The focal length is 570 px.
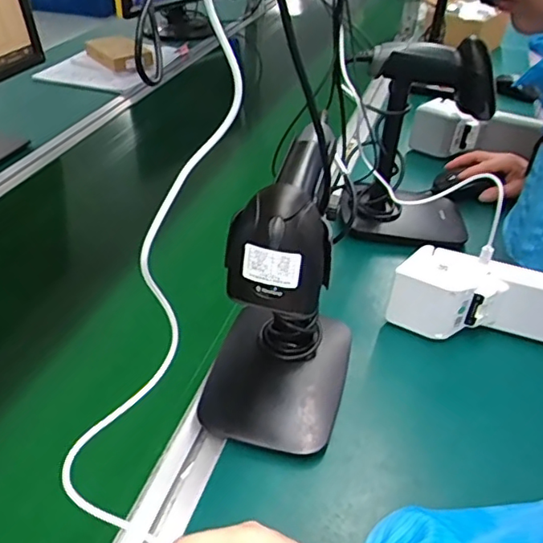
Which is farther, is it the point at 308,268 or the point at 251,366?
the point at 251,366

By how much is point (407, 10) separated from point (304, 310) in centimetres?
151.2

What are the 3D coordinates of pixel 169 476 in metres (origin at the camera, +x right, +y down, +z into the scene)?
(-0.086, 0.172, 0.481)

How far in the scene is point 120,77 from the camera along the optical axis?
49.32 inches

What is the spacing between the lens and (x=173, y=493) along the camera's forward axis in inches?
18.75

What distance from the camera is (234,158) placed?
68.73 inches

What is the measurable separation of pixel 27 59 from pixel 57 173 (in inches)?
9.75

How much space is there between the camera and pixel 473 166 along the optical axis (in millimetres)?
848

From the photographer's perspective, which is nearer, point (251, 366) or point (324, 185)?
point (324, 185)

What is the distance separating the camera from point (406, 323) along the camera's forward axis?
2.042ft

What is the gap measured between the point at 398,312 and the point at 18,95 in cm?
105.5

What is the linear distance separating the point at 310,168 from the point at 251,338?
214 mm

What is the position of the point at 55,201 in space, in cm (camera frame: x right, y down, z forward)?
(-44.2, -14.3, 116.9)

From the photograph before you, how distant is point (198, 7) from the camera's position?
5.158 feet

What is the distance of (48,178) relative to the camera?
45.45 inches

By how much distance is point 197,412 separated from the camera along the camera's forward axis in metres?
0.511

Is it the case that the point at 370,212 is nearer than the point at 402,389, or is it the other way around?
the point at 402,389

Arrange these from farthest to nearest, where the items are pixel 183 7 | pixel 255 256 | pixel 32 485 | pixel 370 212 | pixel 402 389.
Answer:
pixel 183 7 → pixel 370 212 → pixel 402 389 → pixel 32 485 → pixel 255 256

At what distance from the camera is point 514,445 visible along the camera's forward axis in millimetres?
516

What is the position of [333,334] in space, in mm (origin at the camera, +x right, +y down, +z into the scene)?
(63, 63, 576)

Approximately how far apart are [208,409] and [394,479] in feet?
0.561

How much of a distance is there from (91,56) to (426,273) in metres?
1.048

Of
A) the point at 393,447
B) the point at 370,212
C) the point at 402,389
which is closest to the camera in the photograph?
the point at 393,447
